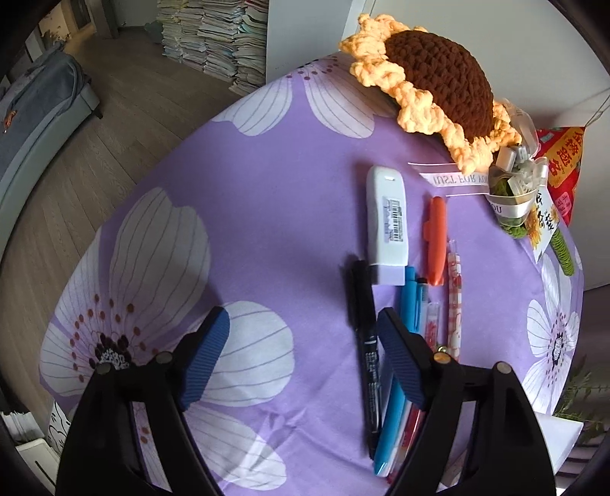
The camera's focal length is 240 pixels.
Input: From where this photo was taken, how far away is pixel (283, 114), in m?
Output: 0.163
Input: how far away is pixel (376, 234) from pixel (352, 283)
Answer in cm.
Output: 3.2
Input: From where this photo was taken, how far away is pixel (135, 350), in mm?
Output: 105
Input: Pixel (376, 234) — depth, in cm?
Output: 13.1
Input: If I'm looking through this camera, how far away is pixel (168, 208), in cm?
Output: 13.1
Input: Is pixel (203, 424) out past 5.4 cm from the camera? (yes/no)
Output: yes
